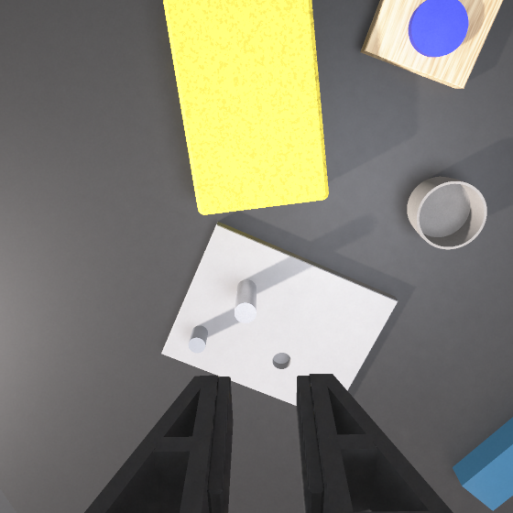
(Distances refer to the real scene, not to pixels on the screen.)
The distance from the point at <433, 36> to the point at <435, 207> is 9.7cm.
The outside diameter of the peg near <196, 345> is 1.1cm.
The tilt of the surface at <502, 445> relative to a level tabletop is 89 degrees.
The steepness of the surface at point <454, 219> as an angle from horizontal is 0 degrees.
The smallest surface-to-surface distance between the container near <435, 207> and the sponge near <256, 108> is 5.4cm.
